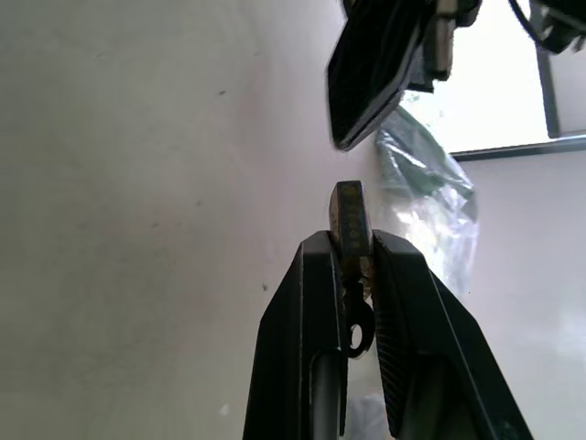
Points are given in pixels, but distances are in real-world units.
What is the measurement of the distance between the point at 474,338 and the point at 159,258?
0.127 metres

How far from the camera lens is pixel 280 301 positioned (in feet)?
0.234

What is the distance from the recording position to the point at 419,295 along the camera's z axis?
0.066 m

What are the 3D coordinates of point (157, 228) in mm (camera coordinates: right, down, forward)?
(-56, 4, 155)

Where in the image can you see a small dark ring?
(357, 335)

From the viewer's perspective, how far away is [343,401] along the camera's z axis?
0.205ft

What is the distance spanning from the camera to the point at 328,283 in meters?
0.071

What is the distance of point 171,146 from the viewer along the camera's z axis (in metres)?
0.169

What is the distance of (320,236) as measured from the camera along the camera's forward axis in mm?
94

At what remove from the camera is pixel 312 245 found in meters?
0.088

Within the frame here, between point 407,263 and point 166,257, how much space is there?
0.115 metres

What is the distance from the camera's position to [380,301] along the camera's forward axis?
7.5 cm

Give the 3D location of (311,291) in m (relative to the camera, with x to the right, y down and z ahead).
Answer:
(0.005, 0.014, 0.070)
